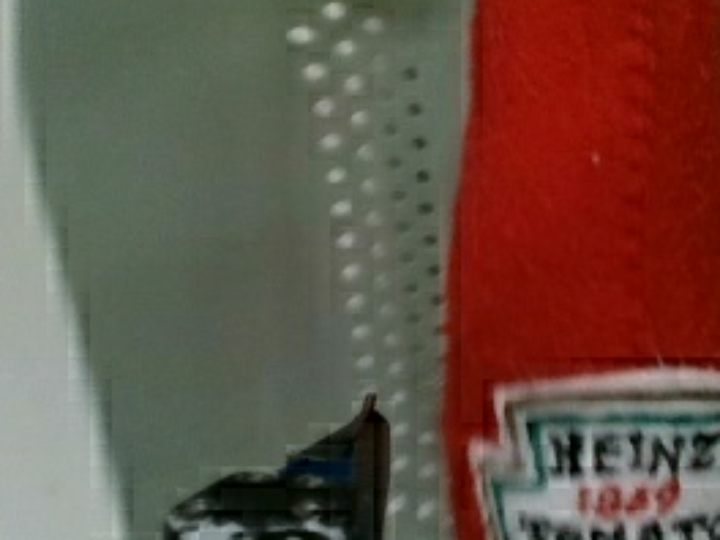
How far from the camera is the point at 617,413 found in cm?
14.0

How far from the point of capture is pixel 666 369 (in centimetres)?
13.9

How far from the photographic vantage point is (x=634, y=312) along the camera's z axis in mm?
139

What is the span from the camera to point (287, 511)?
11.3 cm

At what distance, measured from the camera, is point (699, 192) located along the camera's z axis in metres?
0.141

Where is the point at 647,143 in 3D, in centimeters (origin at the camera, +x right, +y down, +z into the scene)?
(4.9, -2.2, 14.0)

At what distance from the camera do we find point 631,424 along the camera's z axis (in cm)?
14.0

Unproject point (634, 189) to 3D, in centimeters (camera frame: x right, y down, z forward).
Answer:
(4.6, -1.4, 14.0)

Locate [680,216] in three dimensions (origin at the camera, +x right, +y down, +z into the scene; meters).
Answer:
(0.054, -0.009, 0.140)

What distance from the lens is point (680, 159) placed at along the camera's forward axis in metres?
0.141

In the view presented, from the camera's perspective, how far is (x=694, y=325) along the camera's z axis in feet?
0.455

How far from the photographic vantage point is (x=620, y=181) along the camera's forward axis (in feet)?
0.461
